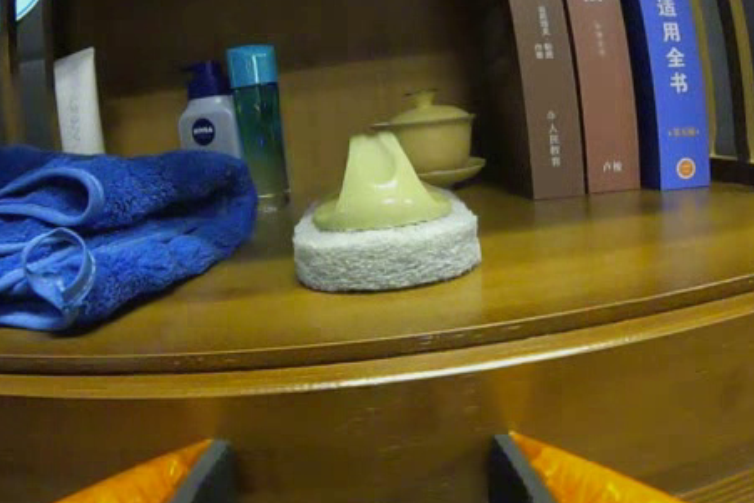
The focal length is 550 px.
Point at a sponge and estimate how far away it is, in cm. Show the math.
Position in the image: (373, 259)
Edges: (294, 261), (477, 228)
Size in pixels = √((477 − 294)² + (261 − 228)²) = 186 px
Physical size ≈ 6.9 cm
Distance from the camera = focal length × physical size / size in pixels = 550 × 6.9 / 186 = 20.4 cm
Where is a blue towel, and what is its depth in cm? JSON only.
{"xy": [54, 234], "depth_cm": 19.2}
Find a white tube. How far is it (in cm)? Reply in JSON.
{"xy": [76, 67], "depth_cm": 39.3}
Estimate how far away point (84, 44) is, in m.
0.460
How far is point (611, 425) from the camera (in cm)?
13.8
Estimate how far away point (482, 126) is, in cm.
46.1
